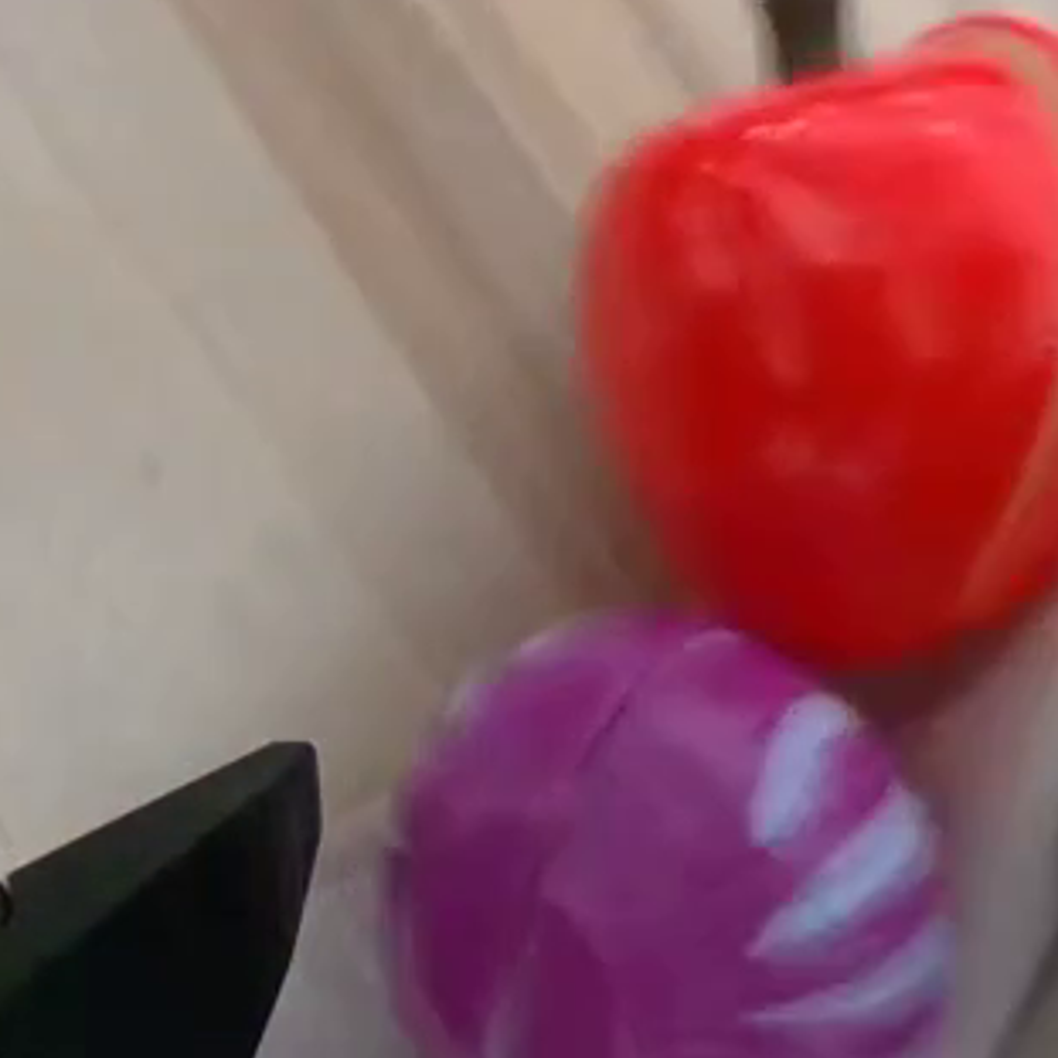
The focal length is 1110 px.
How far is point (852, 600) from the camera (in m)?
0.102
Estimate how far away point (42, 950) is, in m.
0.065
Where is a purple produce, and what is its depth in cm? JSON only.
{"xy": [648, 896], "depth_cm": 8.6}
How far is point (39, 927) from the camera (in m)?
0.067
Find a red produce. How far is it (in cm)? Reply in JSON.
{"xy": [886, 318], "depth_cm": 9.1}
